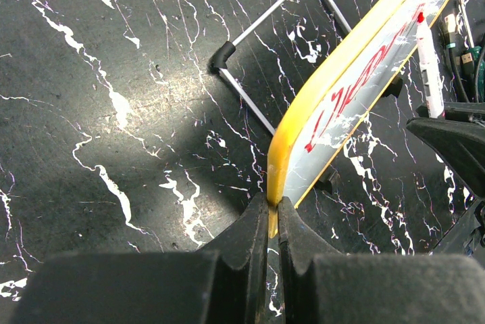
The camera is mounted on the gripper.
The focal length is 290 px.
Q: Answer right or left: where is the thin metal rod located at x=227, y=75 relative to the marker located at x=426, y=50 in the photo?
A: left
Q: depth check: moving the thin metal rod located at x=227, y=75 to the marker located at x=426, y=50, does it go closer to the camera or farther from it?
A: closer
